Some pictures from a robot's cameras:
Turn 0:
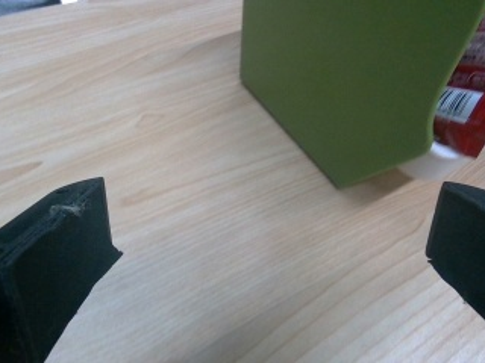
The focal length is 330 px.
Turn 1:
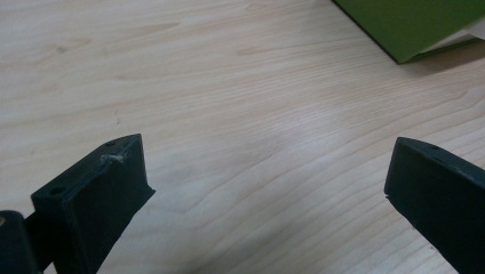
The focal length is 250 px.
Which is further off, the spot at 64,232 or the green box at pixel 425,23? the green box at pixel 425,23
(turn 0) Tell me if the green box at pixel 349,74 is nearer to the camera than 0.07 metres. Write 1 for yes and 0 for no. 0
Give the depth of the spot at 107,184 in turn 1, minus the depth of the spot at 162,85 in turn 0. -0.178 metres
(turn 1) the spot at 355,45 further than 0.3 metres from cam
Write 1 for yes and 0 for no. 0
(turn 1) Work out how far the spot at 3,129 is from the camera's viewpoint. 0.152 metres
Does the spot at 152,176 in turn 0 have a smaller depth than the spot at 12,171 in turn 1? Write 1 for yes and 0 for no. 0
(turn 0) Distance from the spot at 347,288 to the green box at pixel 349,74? 0.105 metres
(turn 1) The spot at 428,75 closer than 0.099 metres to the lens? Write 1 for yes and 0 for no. 0
